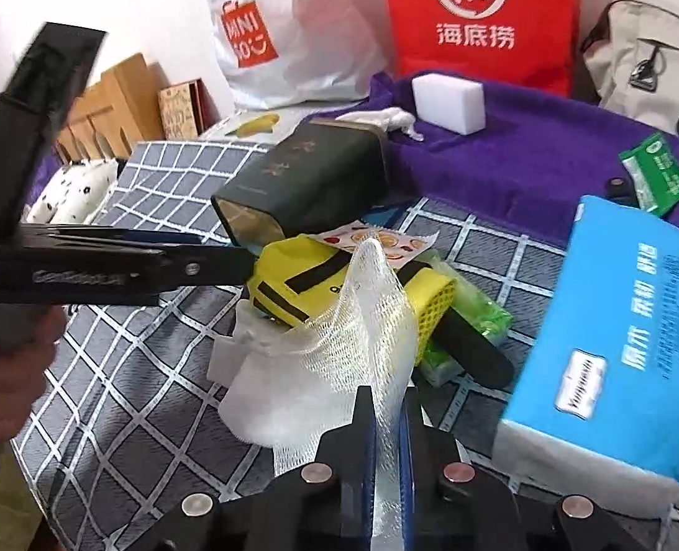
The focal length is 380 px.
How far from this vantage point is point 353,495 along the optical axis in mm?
68

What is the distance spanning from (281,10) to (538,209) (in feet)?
1.238

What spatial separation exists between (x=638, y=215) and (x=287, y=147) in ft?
0.814

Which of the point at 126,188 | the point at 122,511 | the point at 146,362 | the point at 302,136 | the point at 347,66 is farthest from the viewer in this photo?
the point at 126,188

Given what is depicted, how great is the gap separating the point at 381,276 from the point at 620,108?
370mm

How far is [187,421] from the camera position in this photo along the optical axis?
20.9 centimetres

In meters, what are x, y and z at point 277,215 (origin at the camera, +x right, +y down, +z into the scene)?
(-0.038, -0.037, 0.232)

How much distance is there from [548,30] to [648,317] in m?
0.358

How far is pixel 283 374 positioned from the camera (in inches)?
6.38

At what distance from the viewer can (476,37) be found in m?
0.368

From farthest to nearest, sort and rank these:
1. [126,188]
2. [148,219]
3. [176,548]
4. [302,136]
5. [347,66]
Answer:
1. [126,188]
2. [347,66]
3. [148,219]
4. [302,136]
5. [176,548]

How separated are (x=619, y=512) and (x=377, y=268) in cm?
16.3

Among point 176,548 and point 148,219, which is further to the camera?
point 148,219

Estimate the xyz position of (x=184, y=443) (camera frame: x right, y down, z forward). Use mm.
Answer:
(-96, 97, 199)

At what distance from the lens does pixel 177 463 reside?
0.624ft

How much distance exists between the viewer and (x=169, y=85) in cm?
86.5

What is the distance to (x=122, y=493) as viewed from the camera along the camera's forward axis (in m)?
0.180

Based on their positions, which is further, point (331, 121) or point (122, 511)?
point (331, 121)

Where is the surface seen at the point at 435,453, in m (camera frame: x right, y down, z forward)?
(0.022, 0.042, 0.080)

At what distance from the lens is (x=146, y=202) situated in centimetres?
42.5

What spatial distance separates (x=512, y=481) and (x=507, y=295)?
118 millimetres

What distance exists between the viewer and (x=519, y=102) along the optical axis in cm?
37.0

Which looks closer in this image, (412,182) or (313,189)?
(313,189)
